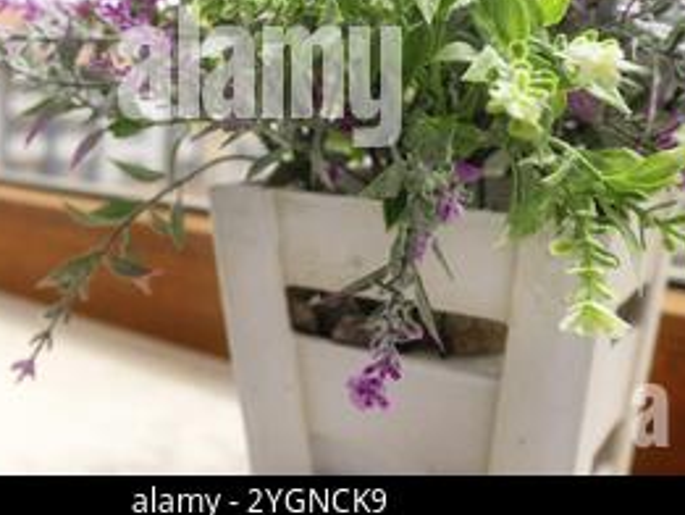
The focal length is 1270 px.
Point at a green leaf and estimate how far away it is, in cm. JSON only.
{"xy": [644, 169], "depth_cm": 42.6}
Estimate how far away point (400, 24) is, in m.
0.450
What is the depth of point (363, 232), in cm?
50.0
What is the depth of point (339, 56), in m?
0.443
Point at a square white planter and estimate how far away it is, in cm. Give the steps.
Pixel: (434, 392)
Opposite edges: (224, 303), (628, 398)
Size in the image = sqrt((628 - 224)^2 + (398 - 303)^2) = 415 px
Physical size: about 16.9 cm
Distance = focal length * physical size / size in the image = 1270 * 16.9 / 415 = 51.7 cm
